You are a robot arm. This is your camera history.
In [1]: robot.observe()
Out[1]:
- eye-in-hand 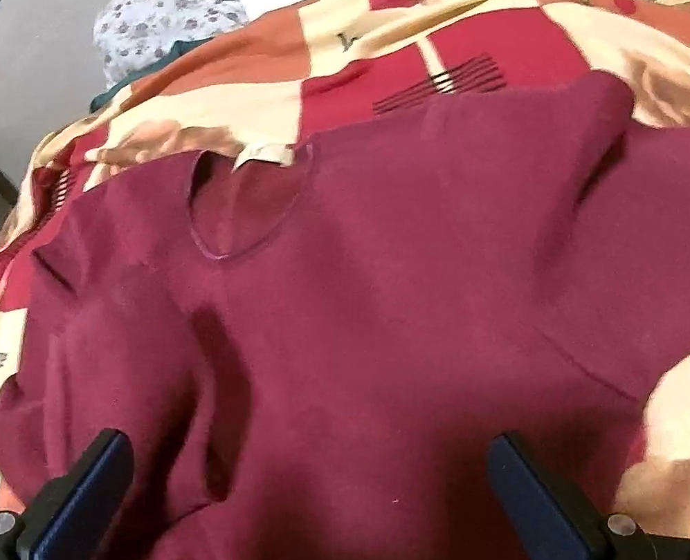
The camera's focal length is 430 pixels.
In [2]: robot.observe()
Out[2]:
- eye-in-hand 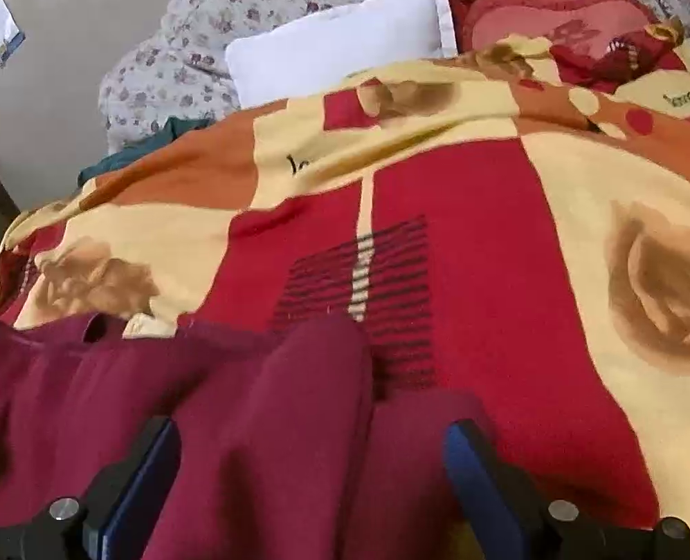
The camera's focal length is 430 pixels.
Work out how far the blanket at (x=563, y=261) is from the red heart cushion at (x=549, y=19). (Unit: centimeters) It's about 54.7 cm.
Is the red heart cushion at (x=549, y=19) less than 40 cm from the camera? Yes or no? no
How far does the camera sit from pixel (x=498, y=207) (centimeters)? Looks like 25.5 cm.
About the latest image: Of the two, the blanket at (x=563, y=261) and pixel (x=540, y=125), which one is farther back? It would be pixel (x=540, y=125).
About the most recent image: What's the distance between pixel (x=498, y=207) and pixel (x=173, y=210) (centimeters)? Looks like 30.7 cm.
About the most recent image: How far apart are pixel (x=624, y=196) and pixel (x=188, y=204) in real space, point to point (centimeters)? My estimate is 38.7 cm.
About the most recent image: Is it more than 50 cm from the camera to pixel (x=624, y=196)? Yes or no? no
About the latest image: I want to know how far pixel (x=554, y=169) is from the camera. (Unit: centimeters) Around 26.3 cm.
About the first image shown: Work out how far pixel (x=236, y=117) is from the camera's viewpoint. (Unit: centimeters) Around 37.9 cm.
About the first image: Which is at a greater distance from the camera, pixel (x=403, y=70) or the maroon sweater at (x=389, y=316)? Pixel (x=403, y=70), it's more distant.
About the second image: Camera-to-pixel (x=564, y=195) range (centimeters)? The camera is 25.0 cm from pixel (x=564, y=195).
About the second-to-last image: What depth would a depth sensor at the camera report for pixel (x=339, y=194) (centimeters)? Close to 23.0 cm.
